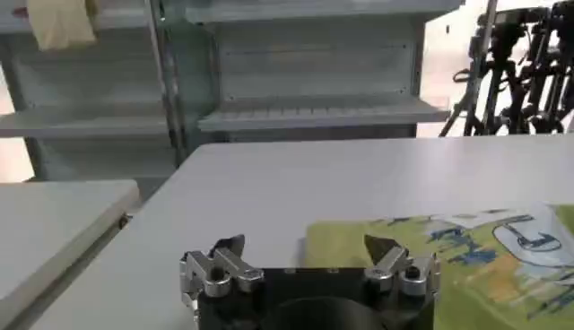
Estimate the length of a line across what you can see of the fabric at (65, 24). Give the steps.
Physical size ~ 18.3 cm
Edges: (31, 25), (90, 24)
Size in pixels = sqrt((90 - 31)**2 + (25 - 24)**2) = 59 px
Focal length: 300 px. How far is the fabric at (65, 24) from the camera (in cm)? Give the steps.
Distance from the camera = focal length * physical size / size in pixels = 300 * 18.3 / 59 = 93.1 cm
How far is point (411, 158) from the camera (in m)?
0.501
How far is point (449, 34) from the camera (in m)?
1.300
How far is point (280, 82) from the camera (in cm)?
135.6
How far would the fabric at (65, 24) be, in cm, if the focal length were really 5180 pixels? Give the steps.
Distance from the camera = focal length * physical size / size in pixels = 5180 * 18.3 / 59 = 1606.7 cm
